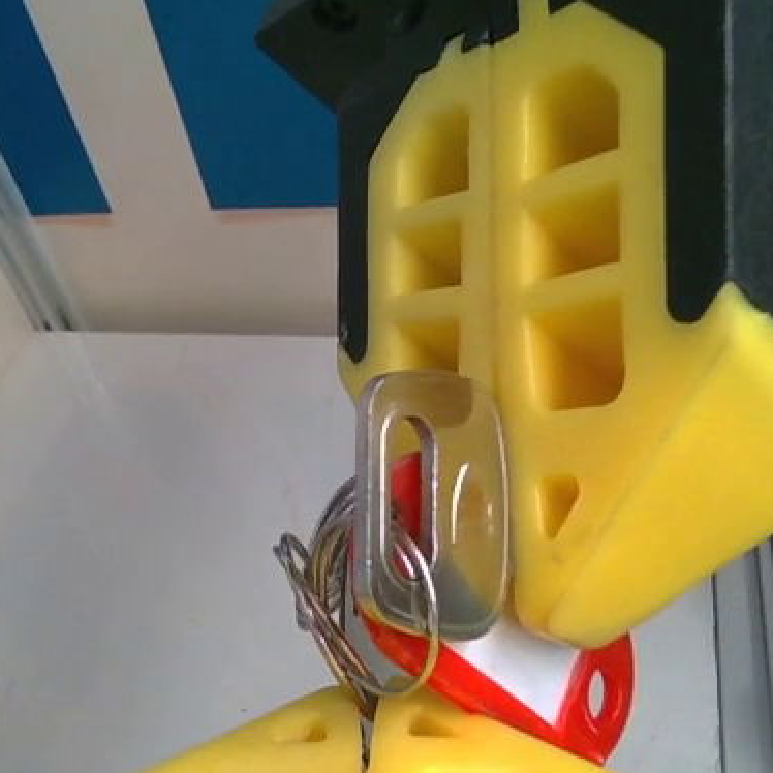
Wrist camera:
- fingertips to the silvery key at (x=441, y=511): 1.3 in
